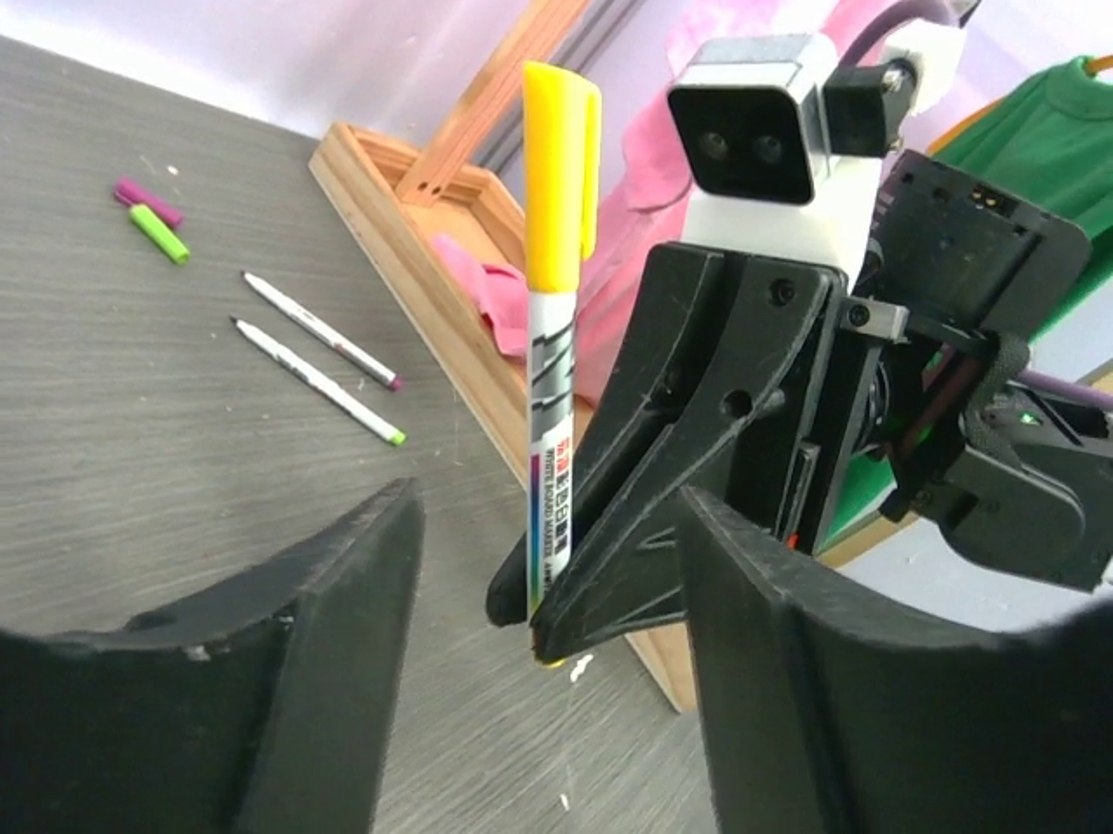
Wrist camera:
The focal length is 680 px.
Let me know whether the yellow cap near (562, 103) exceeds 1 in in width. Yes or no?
No
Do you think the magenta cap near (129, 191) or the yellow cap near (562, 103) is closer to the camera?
The yellow cap
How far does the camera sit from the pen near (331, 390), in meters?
0.448 m
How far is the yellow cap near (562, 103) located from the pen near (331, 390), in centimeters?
36.1 cm
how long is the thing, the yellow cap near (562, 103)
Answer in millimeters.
40 mm
